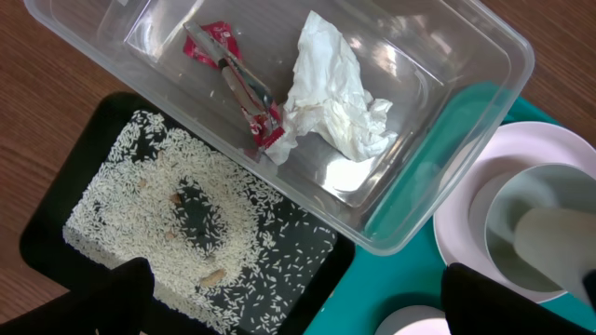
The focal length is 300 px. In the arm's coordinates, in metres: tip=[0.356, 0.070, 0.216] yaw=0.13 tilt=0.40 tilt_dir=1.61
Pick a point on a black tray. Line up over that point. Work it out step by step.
Black tray: pixel (50, 256)
Going straight down, the gripper lands at: (291, 206)
Offset right in the image ~ -0.248 m
Offset up in the image ~ -0.074 m
Image right, in the arm's axes = (cos(yaw), sin(yaw)) = (cos(0.13), sin(0.13)) = (0.992, 0.130)
Image up, in the arm's axes = (-sin(yaw), cos(yaw)) = (-0.130, 0.992)
Move = offset right * image right + offset up * image up = -0.248 * (0.992, 0.130) + (-0.074) * (-0.130, 0.992) = (-0.236, -0.106) m
Goal = tip + move = (0.356, 0.070) + (-0.236, -0.106) = (0.120, -0.036) m
Length of the move = sqrt((-0.236)**2 + (-0.106)**2) = 0.259 m
Already lined up (within 0.02 m)? 0.259 >= 0.02, so no
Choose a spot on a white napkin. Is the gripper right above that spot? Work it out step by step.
White napkin: pixel (331, 108)
Going straight down, the gripper lands at: (291, 206)
Offset right in the image ~ 0.035 m
Offset up in the image ~ 0.077 m
Image right, in the arm's axes = (cos(yaw), sin(yaw)) = (cos(0.13), sin(0.13)) = (0.992, 0.130)
Image up, in the arm's axes = (-sin(yaw), cos(yaw)) = (-0.130, 0.992)
Move = offset right * image right + offset up * image up = 0.035 * (0.992, 0.130) + 0.077 * (-0.130, 0.992) = (0.025, 0.081) m
Goal = tip + move = (0.356, 0.070) + (0.025, 0.081) = (0.381, 0.151) m
Length of the move = sqrt(0.025**2 + 0.081**2) = 0.085 m
Lined up (within 0.02 m)? 0.085 >= 0.02, so no
